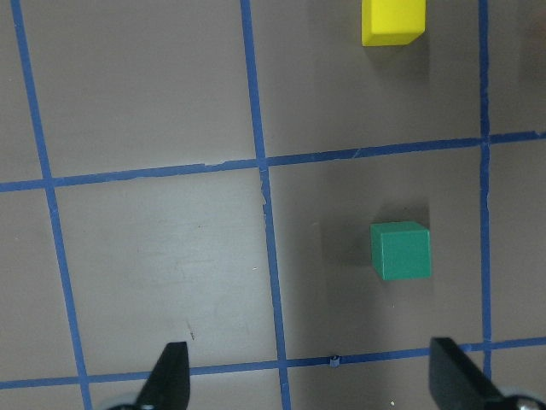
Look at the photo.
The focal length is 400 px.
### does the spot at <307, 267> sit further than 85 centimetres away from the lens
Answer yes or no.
No

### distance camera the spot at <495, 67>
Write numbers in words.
Forty-one centimetres

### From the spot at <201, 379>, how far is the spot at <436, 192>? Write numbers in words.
Thirty-five centimetres

